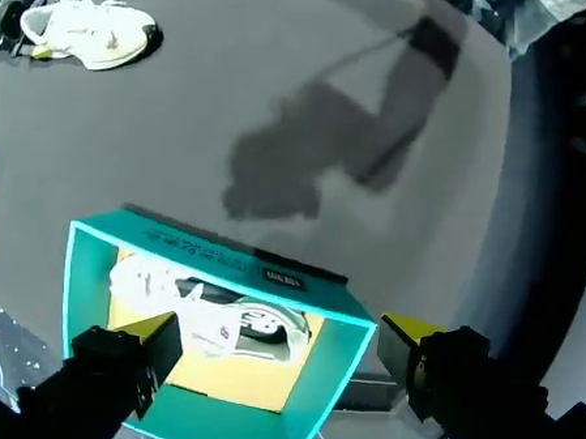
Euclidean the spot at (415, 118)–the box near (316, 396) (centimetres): 47
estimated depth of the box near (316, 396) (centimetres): 35
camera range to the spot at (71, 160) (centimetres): 35
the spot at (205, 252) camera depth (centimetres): 33
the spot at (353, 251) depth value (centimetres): 43
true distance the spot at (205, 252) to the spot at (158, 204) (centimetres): 12
